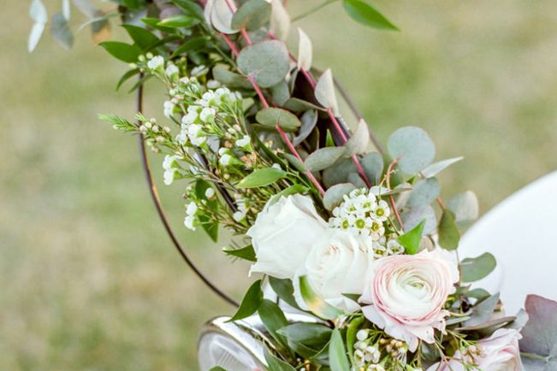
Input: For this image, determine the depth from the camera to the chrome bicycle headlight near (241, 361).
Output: Approximately 78.5 centimetres
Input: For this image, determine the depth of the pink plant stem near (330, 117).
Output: Approximately 76.1 centimetres
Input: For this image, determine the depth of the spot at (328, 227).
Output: Approximately 69.5 centimetres
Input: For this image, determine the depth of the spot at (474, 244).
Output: Approximately 91.4 centimetres
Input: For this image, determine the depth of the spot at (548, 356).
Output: Approximately 70.4 centimetres
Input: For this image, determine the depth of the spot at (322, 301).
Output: Approximately 68.3 centimetres
